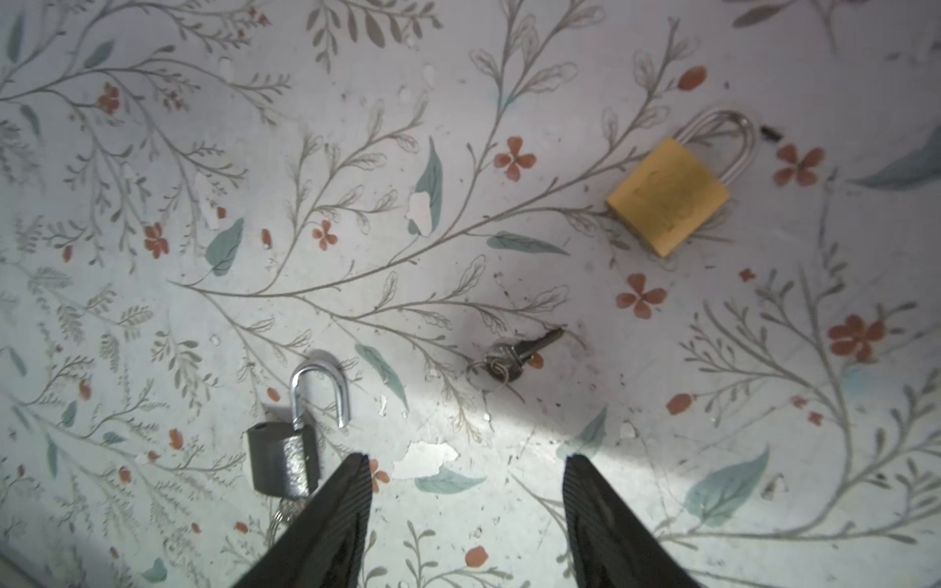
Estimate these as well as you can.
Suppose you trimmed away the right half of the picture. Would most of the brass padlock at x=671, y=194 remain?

no

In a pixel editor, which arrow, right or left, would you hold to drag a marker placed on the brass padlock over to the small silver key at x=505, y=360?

left

